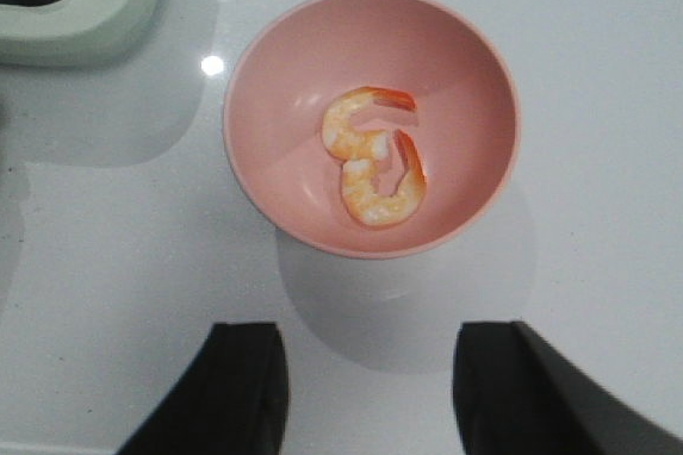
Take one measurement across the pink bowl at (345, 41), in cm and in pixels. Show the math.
Physical size: about 13.5 cm
Edge pixels: (224, 123), (517, 123)
Size in the image = 517 - 224 = 293 px
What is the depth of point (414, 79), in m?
0.32
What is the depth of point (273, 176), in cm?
29.1
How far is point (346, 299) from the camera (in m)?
0.30
